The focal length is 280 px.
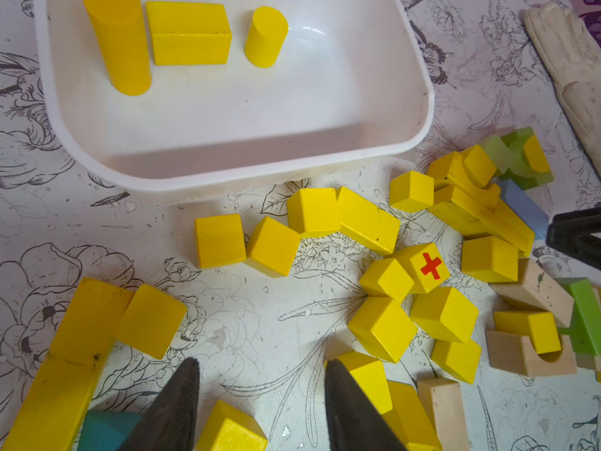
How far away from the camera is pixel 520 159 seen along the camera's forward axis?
0.31m

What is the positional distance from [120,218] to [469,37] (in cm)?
44.0

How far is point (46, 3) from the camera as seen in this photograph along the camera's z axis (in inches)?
4.79

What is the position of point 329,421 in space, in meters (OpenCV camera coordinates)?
(0.008, 0.059, 0.093)

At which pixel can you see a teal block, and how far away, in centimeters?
(101,433), 13.9 centimeters

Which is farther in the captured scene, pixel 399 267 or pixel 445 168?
pixel 445 168

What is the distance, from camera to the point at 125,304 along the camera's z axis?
0.15 metres

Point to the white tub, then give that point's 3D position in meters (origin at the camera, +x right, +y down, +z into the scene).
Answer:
[224,177], at (-0.041, -0.024, 0.140)

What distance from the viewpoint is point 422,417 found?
218 mm

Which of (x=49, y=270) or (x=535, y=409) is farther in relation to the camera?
(x=535, y=409)

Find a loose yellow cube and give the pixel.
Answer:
[229, 439]

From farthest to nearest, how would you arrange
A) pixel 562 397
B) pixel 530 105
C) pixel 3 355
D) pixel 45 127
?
pixel 530 105, pixel 562 397, pixel 45 127, pixel 3 355

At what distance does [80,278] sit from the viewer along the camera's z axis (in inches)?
6.27

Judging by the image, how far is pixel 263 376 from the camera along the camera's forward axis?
19.3 cm

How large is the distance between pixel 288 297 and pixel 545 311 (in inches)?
9.12

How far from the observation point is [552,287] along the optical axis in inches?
11.05

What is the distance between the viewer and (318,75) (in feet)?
0.85

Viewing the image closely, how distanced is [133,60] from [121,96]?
36 millimetres

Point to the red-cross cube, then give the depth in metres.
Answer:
(425, 267), 0.230 metres

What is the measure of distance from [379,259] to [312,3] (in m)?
0.22

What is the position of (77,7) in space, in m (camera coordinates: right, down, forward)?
(-0.139, -0.127, 0.151)
